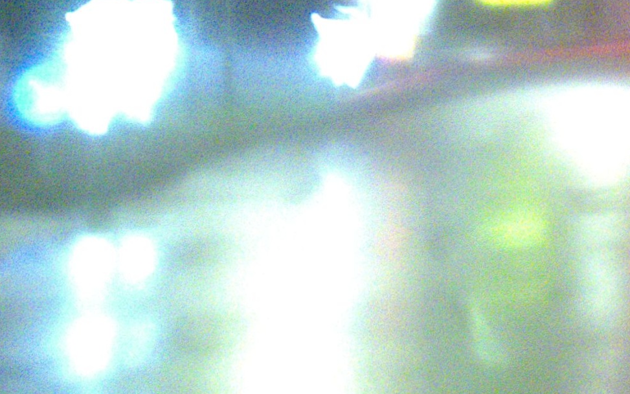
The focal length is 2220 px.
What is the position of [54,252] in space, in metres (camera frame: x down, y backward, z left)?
(0.62, -25.03, 2.93)

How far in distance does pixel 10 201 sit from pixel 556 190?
174ft

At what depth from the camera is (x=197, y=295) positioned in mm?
14338

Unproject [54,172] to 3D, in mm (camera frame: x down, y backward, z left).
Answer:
(-272, -24928, 2927)

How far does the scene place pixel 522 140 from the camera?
77074mm

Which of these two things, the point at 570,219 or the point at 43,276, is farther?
the point at 570,219

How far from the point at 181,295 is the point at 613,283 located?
2491 inches

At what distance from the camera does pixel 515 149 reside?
76.9 meters

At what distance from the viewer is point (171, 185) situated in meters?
24.9

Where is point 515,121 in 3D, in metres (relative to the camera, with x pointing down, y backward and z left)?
(-2.60, -76.87, -6.93)

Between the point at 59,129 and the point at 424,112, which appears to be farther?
the point at 424,112

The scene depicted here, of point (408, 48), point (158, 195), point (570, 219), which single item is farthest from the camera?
point (570, 219)

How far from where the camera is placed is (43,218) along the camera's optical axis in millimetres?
24925

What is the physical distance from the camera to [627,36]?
249ft

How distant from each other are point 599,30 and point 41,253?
53112 millimetres

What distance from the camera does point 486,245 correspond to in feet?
253

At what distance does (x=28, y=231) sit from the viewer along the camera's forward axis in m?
24.9

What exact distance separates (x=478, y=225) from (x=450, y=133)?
10.8ft

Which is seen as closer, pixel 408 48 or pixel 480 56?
pixel 408 48

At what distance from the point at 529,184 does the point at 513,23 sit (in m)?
5.58

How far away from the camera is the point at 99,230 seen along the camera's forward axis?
25.1m

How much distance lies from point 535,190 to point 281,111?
34228mm

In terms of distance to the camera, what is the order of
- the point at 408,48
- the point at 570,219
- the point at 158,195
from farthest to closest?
1. the point at 570,219
2. the point at 408,48
3. the point at 158,195
